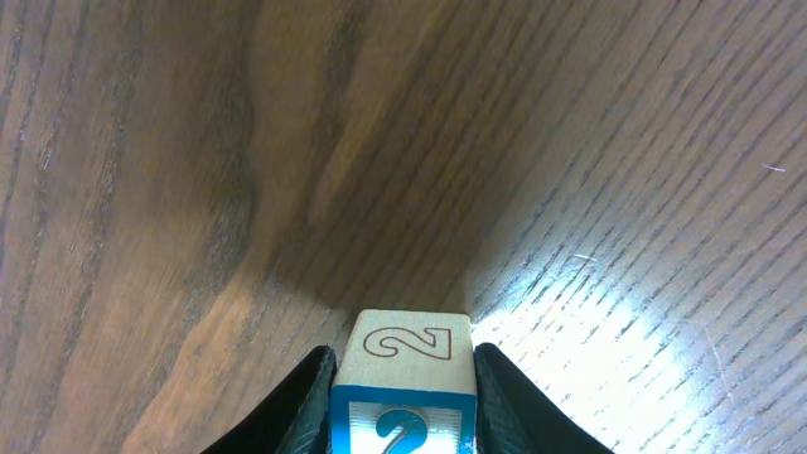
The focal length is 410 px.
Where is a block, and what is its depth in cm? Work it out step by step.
Position in the image: (405, 382)
Edge pixels: (334, 382), (474, 382)
Apparent span = 474 − 334 = 140 px
Physical span ≈ 2.7 cm
Distance from the camera = focal length × physical span ÷ apparent span = 410 × 2.7 ÷ 140 = 7.9 cm
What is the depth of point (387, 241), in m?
0.105
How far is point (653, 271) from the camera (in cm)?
9.9
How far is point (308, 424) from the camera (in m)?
0.074
